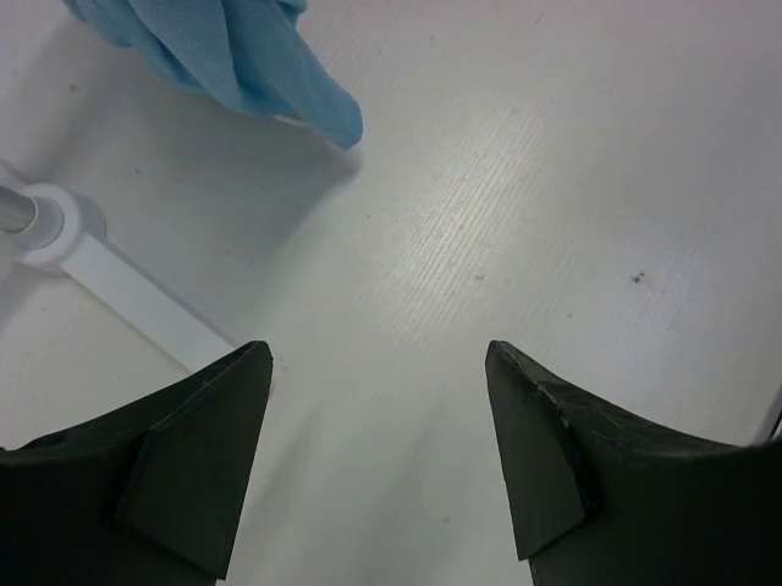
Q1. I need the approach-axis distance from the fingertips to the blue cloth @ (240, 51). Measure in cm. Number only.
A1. 13

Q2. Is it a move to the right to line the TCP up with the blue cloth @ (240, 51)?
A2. Nope.

